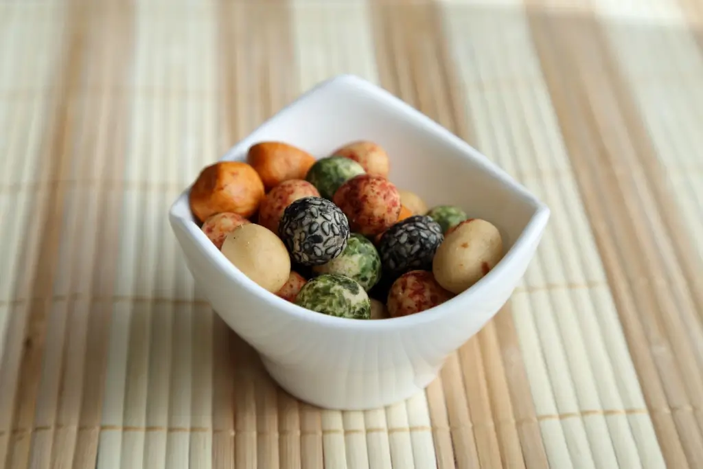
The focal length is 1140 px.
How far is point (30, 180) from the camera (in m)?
0.31
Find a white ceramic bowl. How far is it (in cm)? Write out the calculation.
Position in the image: (386, 342)
Edges: (285, 387), (447, 131)
Apparent span = √((447 - 285)² + (387 - 131)²) = 303 px
Actual span ≈ 6.5 cm
Depth = focal length × actual span / apparent span = 1140 × 6.5 / 303 = 24.5 cm
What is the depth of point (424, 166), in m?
0.27
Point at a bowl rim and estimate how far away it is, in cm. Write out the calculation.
Position in the image: (371, 324)
Edges: (171, 226), (548, 217)
Apparent span = √((548 - 171)² + (226 - 217)²) = 377 px
Actual span ≈ 7.6 cm
Depth = focal length × actual span / apparent span = 1140 × 7.6 / 377 = 23.0 cm
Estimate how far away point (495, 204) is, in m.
0.25
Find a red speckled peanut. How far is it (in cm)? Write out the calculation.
Position in the image: (369, 204)
Edges: (339, 188), (397, 218)
Apparent span = √((397 - 339)² + (218 - 188)²) = 65 px
Actual span ≈ 1.4 cm
Depth = focal length × actual span / apparent span = 1140 × 1.4 / 65 = 24.6 cm
